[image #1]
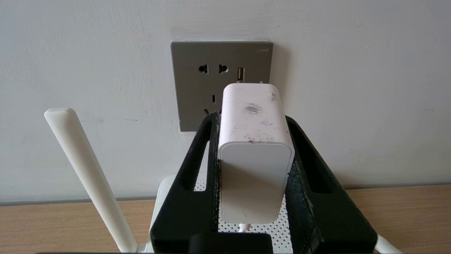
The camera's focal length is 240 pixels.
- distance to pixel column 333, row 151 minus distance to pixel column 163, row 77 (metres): 0.06
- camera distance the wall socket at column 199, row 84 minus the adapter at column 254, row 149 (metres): 0.12
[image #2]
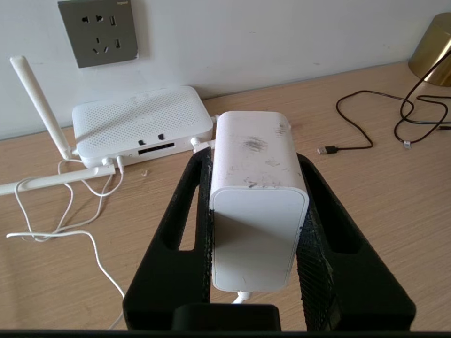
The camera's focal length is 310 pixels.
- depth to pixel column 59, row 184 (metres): 0.42
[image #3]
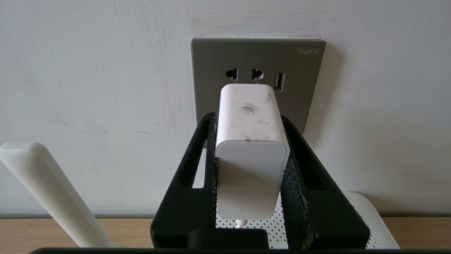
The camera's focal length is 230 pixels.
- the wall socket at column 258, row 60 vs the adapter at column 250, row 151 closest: adapter
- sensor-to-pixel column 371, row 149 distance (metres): 0.20
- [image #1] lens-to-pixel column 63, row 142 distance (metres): 0.13
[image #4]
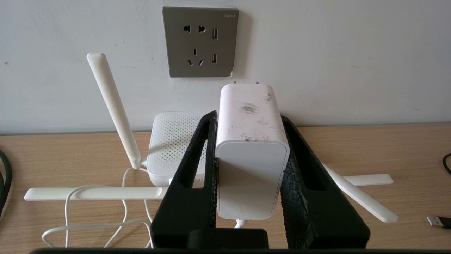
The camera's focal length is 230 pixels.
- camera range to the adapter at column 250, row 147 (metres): 0.09
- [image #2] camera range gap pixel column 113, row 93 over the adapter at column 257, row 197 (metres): 0.38
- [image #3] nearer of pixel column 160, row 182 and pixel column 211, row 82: pixel column 211, row 82
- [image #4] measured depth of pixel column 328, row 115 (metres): 0.39
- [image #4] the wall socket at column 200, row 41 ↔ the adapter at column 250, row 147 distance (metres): 0.22
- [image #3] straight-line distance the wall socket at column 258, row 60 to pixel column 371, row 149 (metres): 0.13
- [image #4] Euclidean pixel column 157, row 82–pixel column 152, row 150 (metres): 0.09
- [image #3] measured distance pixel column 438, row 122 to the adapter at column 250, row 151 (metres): 0.19
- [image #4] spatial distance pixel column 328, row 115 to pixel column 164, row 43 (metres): 0.28
